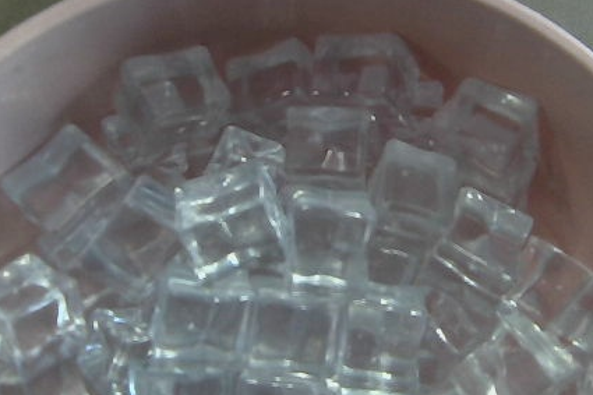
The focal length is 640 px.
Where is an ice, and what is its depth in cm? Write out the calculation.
Pixel: (69, 179)
Edges: (26, 216), (103, 152)
Span in the image = √((103 - 26)² + (216 - 152)²) = 100 px
Physical span ≈ 2.6 cm
Depth = focal length × physical span / span in the image = 640 × 2.6 / 100 = 16.6 cm
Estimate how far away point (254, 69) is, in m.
0.185
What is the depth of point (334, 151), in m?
0.177
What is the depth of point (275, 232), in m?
0.171
